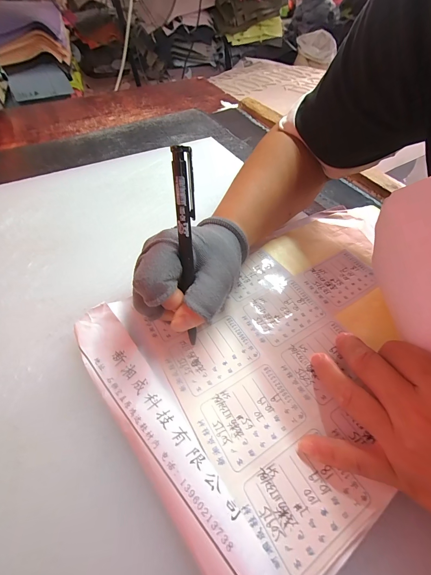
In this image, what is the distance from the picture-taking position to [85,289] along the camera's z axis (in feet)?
0.831

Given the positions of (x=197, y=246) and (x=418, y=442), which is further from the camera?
(x=197, y=246)

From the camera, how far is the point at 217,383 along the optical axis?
19.6 cm

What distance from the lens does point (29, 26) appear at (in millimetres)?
1827

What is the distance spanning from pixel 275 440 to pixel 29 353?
0.627 ft

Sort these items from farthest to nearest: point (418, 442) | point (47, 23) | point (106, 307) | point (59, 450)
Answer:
1. point (47, 23)
2. point (106, 307)
3. point (59, 450)
4. point (418, 442)

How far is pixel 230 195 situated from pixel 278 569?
0.260 meters

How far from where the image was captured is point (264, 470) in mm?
164

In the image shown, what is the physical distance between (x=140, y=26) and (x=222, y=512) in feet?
9.718

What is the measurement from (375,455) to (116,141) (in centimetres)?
57.9

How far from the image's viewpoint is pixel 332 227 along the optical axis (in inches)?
11.75

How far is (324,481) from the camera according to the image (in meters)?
0.160

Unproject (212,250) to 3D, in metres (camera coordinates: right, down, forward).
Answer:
(-0.002, -0.026, 0.191)

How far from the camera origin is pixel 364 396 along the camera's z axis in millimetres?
158

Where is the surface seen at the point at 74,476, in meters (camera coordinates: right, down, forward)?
(-0.084, 0.112, 0.169)

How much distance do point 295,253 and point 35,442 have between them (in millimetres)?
253

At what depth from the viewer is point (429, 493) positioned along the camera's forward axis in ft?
0.452

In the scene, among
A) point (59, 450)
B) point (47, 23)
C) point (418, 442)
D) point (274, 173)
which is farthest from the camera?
point (47, 23)

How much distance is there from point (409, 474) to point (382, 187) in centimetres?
35.5

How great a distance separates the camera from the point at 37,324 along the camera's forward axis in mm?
232

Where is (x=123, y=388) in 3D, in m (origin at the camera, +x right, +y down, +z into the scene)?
(-0.063, 0.069, 0.192)

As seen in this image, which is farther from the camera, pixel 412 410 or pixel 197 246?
pixel 197 246

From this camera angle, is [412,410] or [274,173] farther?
[274,173]
